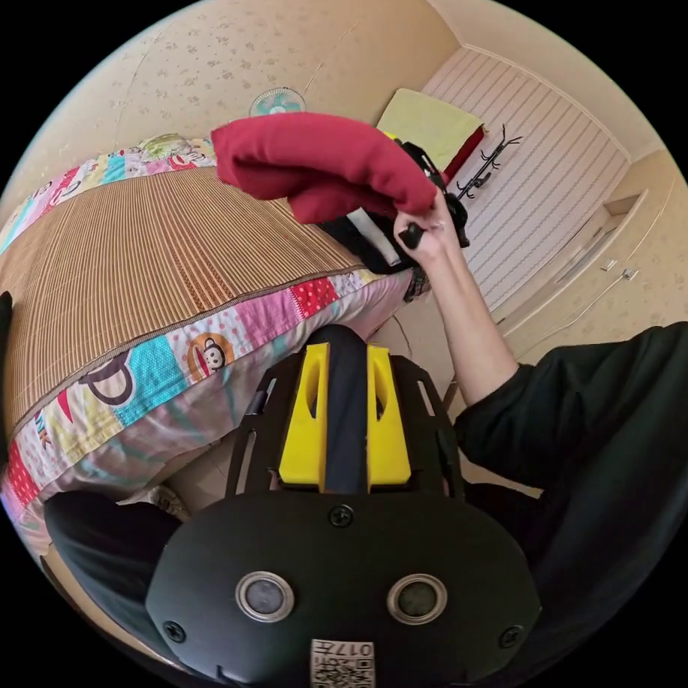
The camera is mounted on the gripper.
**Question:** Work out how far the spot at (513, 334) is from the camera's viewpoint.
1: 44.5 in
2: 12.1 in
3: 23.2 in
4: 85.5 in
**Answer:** 1

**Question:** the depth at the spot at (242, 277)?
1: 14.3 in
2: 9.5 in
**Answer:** 1

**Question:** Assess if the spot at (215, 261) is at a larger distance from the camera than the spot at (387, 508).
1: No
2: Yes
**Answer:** 2

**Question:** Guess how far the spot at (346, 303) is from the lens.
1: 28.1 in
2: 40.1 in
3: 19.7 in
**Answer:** 3

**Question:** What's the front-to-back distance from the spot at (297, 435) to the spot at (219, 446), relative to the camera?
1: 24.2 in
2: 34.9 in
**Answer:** 1

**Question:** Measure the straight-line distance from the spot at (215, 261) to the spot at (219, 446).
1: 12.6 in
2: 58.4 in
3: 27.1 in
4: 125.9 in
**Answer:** 3

